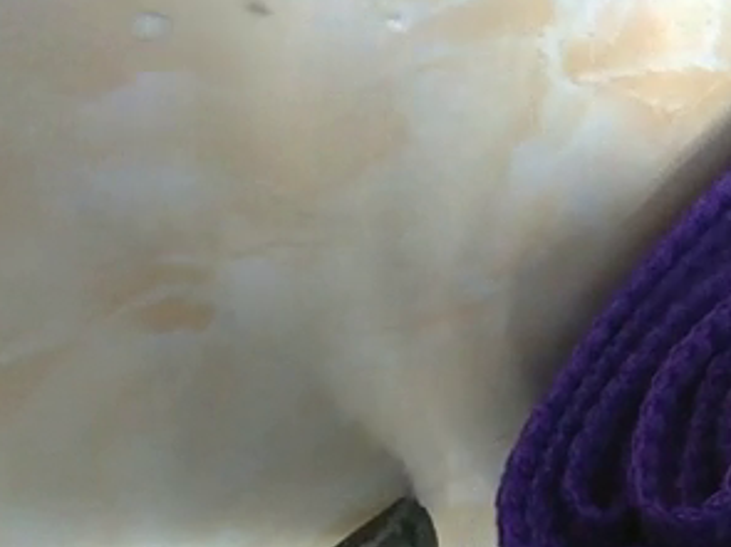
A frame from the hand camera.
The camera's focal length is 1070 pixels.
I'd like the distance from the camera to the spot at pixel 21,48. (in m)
The spot at pixel 21,48 sits about 0.096 m away.
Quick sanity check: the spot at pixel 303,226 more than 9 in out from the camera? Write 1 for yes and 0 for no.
0
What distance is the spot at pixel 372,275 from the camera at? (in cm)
About 12.5 cm.
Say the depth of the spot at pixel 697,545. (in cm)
Roughly 13.3 cm from the viewpoint.
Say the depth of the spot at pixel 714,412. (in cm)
13.8 cm or so.
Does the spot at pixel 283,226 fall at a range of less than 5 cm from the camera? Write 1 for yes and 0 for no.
0
